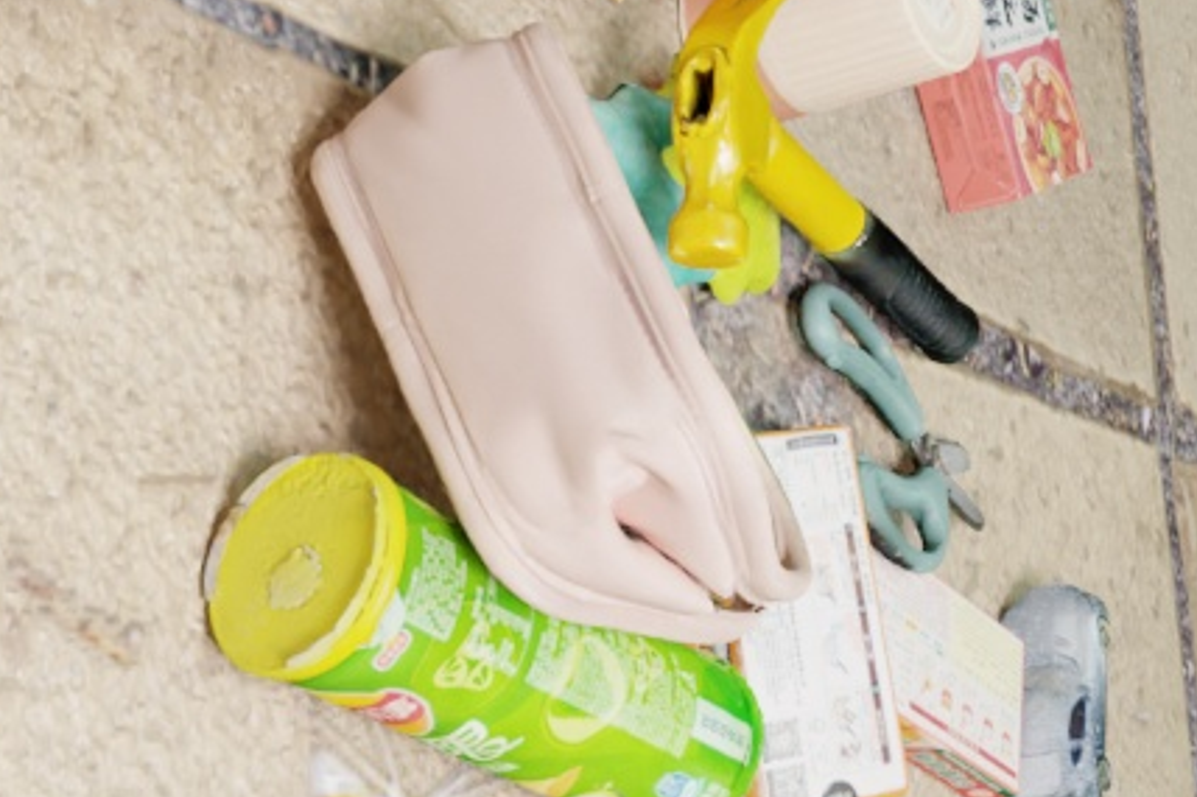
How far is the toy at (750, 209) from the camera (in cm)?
105.9
